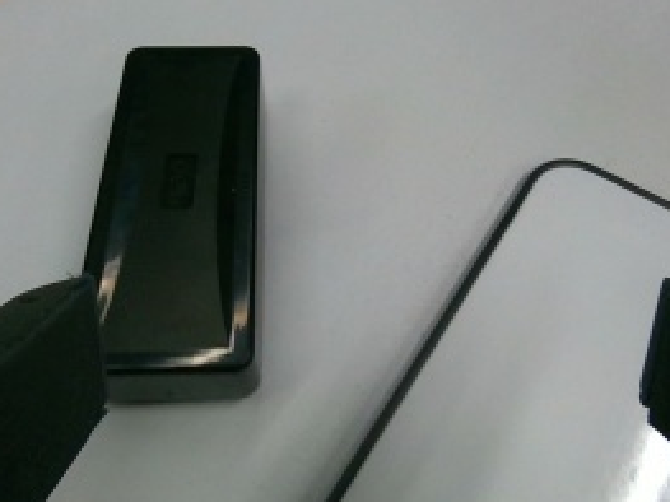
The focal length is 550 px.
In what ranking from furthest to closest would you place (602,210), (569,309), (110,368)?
1. (602,210)
2. (569,309)
3. (110,368)

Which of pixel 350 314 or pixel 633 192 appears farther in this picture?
pixel 633 192

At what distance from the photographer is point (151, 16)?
0.26m

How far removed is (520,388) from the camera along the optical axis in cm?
17.2

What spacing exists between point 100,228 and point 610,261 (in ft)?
0.57

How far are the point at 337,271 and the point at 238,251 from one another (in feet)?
0.14

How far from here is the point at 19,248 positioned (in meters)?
0.20

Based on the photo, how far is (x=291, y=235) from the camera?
7.96 inches

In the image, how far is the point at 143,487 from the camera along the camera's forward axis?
156mm

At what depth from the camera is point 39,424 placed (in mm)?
69

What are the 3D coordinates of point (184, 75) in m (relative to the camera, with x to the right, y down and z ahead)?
(-0.055, -0.064, 0.202)

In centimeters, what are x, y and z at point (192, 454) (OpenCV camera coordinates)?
(-4.2, 6.0, 16.1)

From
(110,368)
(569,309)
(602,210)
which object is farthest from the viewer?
(602,210)

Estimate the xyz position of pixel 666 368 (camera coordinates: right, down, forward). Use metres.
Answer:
(0.051, 0.018, 0.085)

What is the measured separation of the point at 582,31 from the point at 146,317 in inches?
9.46

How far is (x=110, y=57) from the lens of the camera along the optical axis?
0.815 feet

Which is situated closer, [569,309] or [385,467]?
[385,467]

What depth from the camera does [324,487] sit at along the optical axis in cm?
15.7

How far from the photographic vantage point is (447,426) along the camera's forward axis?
0.544ft

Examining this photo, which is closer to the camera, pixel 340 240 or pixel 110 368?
pixel 110 368

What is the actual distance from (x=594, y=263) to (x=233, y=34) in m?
0.18

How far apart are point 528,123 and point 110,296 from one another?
179 mm

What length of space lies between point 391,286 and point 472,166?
0.07 meters
